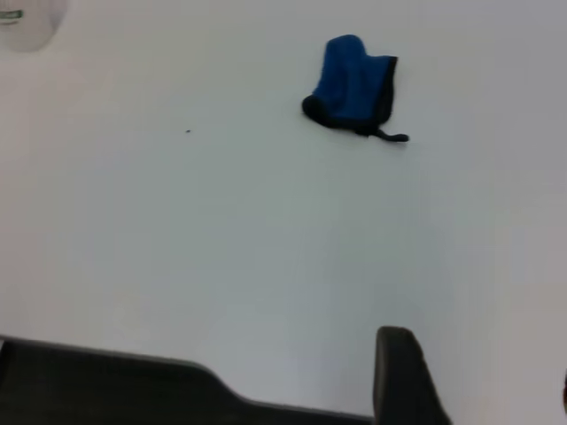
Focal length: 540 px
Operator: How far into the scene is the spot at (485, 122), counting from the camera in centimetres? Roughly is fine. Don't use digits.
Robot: Fifty-nine centimetres.
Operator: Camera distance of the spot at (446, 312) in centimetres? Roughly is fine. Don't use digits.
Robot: Forty-nine centimetres.
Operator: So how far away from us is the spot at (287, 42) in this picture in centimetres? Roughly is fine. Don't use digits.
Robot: Sixty-five centimetres.
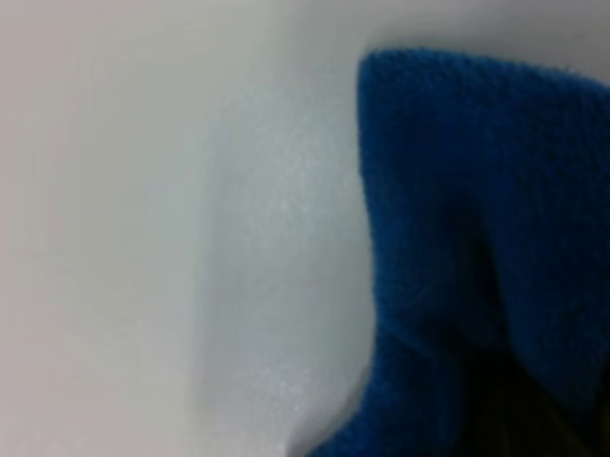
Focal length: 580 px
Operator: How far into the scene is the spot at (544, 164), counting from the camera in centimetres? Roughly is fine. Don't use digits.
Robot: Eleven centimetres.
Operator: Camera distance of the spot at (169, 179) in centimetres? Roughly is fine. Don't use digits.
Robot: Twelve centimetres.
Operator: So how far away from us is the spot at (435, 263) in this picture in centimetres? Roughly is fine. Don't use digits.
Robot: Twelve centimetres.
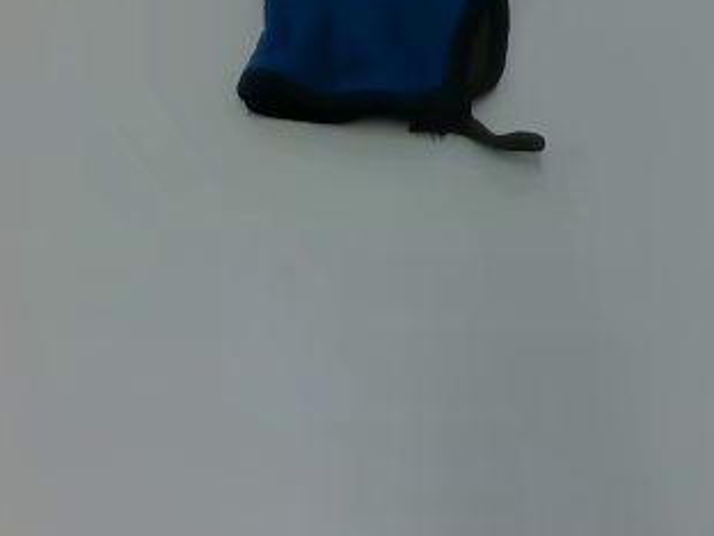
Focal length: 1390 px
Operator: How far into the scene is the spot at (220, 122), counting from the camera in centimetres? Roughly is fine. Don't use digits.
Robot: Fifty-seven centimetres.
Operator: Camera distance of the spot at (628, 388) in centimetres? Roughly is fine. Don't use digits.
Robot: Fifty-two centimetres.
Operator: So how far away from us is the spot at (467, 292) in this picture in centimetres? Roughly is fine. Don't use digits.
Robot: Fifty-four centimetres.
